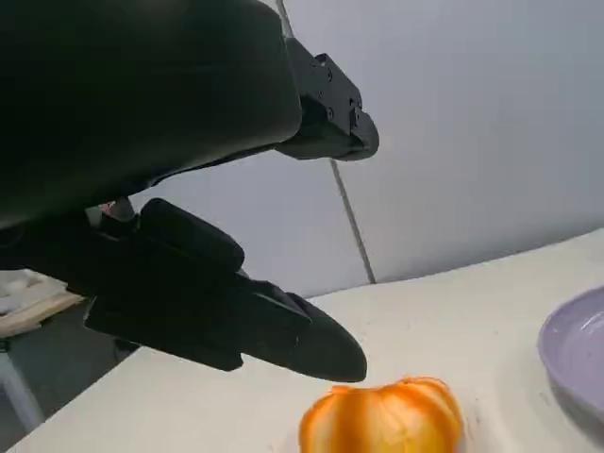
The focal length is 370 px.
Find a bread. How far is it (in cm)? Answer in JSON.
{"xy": [382, 419], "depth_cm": 22.7}
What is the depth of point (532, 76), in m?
0.479
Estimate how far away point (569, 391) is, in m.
0.227
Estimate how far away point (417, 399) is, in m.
0.239
